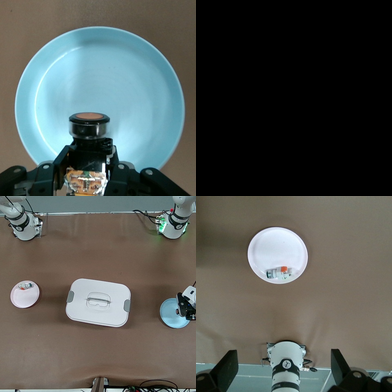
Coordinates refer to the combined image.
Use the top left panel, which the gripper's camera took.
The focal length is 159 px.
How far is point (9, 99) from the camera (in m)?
0.20
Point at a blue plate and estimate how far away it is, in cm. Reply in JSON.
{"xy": [134, 77], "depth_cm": 17.9}
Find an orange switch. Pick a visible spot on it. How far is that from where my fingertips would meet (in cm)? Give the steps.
Where the fingertips would meet: at (89, 159), depth ≈ 16.4 cm
Orange switch: at (89, 126), depth ≈ 12.3 cm
Ahead = object depth - fingertip depth = 12.3 - 16.4 = -4.1 cm
Right of the fingertips ≈ 0.3 cm
Down from the fingertips ≈ -4.1 cm
Distance = sqrt(ahead^2 + right^2 + down^2) = sqrt((-4.1)^2 + 0.3^2 + (-4.1)^2) = 5.8 cm
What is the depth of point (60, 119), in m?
0.19
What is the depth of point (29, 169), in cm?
21.0
